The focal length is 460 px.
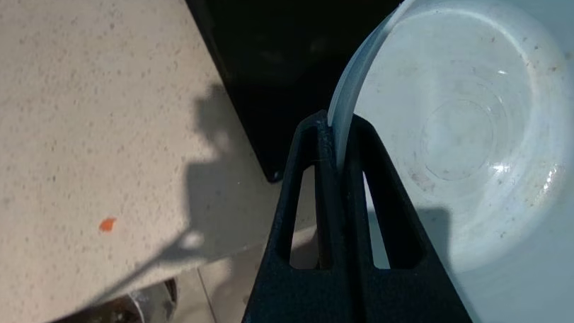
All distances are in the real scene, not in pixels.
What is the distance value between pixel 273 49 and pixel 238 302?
909 mm

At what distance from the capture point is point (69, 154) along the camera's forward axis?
14.00 inches

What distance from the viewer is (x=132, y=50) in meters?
0.367

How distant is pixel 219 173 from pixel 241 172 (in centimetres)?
1.7

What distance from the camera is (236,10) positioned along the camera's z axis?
1.229 feet

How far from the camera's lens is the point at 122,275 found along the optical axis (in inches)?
13.91

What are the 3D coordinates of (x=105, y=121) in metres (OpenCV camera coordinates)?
(-0.142, -0.031, 0.360)

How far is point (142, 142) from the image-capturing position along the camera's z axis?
36.2 cm

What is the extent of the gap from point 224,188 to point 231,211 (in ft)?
0.062

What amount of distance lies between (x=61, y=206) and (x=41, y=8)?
0.517 feet

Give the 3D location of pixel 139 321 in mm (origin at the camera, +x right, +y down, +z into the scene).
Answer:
(-293, 318, 925)

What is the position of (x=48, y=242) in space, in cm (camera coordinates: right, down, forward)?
(-18.0, 6.1, 34.9)

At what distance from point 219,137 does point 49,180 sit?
0.434 ft

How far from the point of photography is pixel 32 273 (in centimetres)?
34.7

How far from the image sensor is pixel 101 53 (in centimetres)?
36.5

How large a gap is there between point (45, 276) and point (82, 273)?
27 millimetres

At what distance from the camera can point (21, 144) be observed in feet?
1.157

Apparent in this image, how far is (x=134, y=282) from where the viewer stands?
0.354 m
